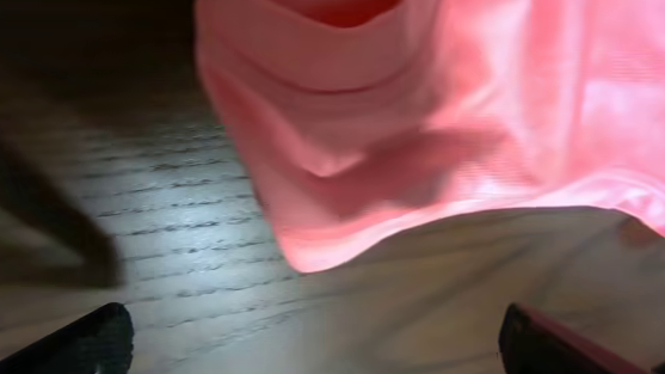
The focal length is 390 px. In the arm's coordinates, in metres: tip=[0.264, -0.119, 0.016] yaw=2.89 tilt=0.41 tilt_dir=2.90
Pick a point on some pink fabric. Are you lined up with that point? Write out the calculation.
Pink fabric: at (443, 106)
Spot straight below the gripper: (269, 257)
Error right in the picture ≈ 0.052 m
Error up in the picture ≈ 0.044 m
Picture right, in the arm's axes = (cos(yaw), sin(yaw)) = (cos(2.89), sin(2.89)) = (-0.969, 0.249)
Picture up, in the arm's axes = (-sin(yaw), cos(yaw)) = (-0.249, -0.969)
Move = error right * picture right + error up * picture up = 0.052 * (-0.969, 0.249) + 0.044 * (-0.249, -0.969) = (-0.061, -0.030) m
Goal = tip + move = (0.264, -0.119) + (-0.061, -0.030) = (0.203, -0.149) m
Length of the move = sqrt((-0.061)^2 + (-0.030)^2) = 0.068 m
Lined up (within 0.02 m)? 0.068 >= 0.02, so no
